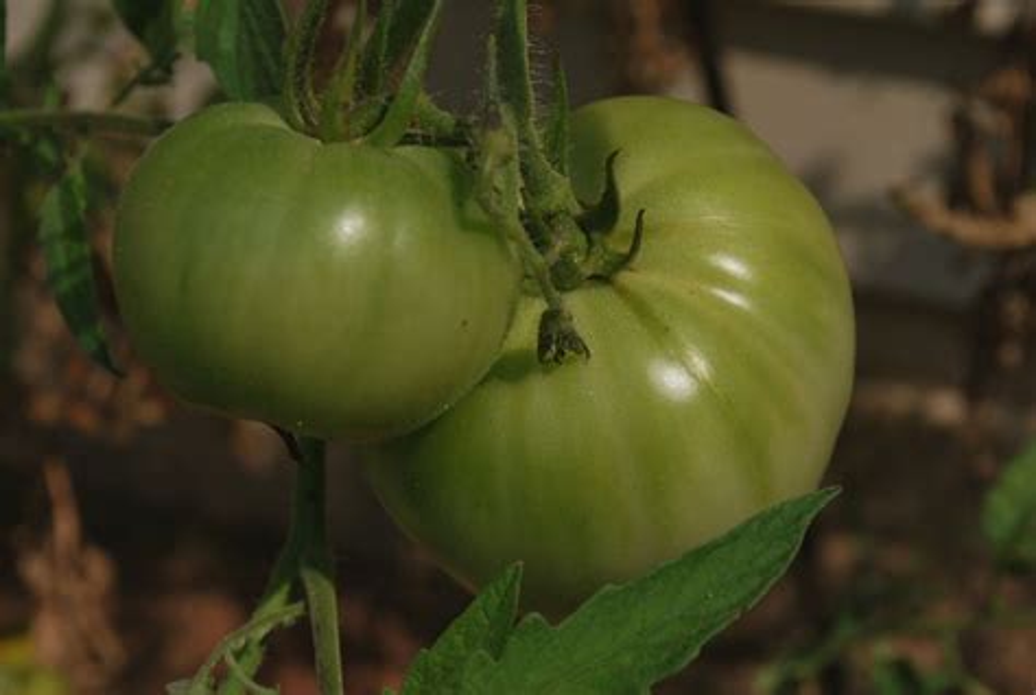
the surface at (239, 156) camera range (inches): 15.3
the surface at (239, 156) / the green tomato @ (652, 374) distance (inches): 3.1
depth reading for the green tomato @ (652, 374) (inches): 16.5
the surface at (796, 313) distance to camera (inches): 17.1
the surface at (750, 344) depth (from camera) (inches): 16.9
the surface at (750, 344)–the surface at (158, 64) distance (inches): 6.2
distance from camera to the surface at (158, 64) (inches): 20.6
